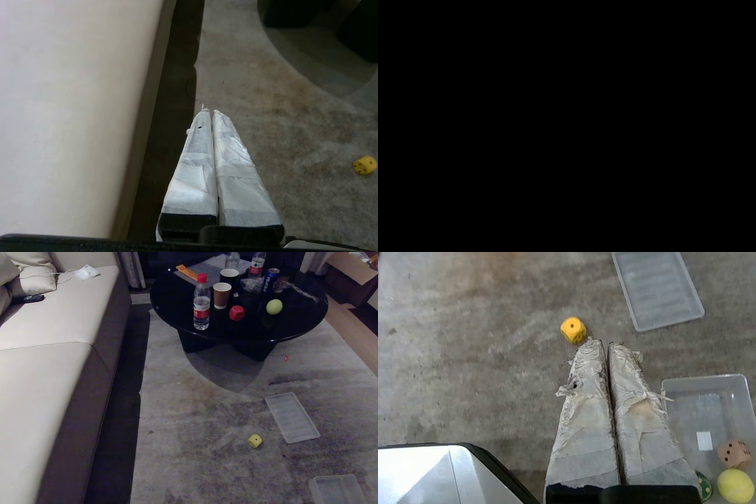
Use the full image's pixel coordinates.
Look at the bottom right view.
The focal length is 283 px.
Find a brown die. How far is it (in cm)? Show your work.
Pixel: (733, 454)
Edge pixels: (721, 460), (747, 447)
Size in pixels = sqrt((747 - 721)^2 + (460 - 447)^2) = 29 px
Actual size ≈ 5.9 cm
Depth = focal length * actual size / size in pixels = 283 * 5.9 / 29 = 57.6 cm
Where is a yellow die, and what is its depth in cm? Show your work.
Pixel: (574, 329)
Edge pixels: (564, 337), (584, 324)
Size in pixels = sqrt((584 - 564)^2 + (337 - 324)^2) = 24 px
Actual size ≈ 5.8 cm
Depth = focal length * actual size / size in pixels = 283 * 5.8 / 24 = 68.4 cm
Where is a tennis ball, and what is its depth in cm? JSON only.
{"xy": [735, 486], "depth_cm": 55.5}
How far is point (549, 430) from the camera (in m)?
0.686
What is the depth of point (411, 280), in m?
0.884
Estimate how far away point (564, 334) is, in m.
0.722
